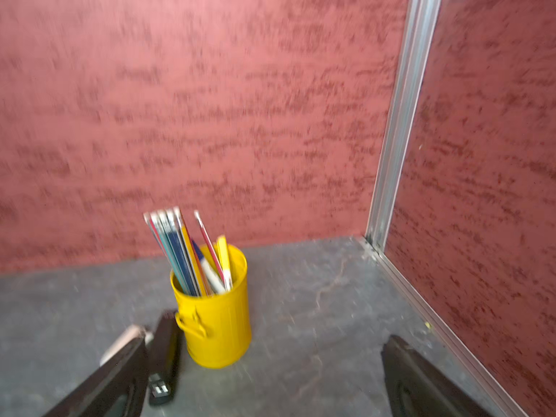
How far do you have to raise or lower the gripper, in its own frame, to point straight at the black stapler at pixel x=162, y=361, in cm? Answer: For the arm to point straight at the black stapler at pixel x=162, y=361, its up/down shift in the tool frame is 18 centimeters down.
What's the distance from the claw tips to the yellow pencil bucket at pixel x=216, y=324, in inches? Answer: Estimated at 8 inches.
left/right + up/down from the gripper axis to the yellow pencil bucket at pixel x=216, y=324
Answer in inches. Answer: Go 2 inches to the left and 6 inches down.
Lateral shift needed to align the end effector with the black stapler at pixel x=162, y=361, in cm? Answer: It comes to 12 centimeters to the left.
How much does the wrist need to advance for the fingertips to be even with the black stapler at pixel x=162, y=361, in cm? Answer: Roughly 12 centimeters.
